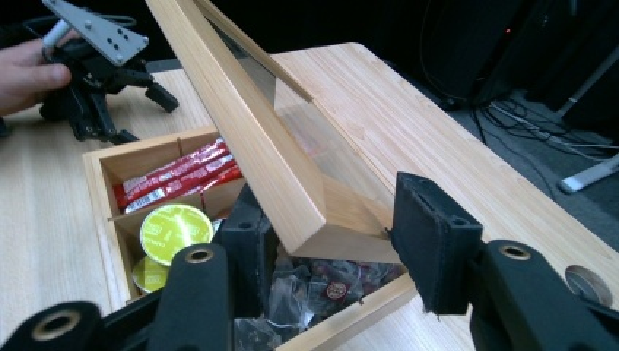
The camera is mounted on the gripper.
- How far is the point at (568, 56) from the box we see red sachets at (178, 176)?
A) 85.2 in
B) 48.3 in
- A)
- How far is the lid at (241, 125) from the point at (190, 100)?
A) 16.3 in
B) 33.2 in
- A)
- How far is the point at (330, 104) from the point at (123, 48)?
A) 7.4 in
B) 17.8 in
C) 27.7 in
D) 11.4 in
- D)
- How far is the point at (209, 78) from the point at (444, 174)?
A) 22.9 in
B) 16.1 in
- B)
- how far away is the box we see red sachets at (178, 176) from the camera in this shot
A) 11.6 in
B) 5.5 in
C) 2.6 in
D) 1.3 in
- A)
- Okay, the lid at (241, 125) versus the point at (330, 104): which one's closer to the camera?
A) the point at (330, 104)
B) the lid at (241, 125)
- B)
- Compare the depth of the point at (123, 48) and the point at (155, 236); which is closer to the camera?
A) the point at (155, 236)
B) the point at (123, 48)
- A)
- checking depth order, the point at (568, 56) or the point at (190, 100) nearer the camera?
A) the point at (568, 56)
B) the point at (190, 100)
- B)
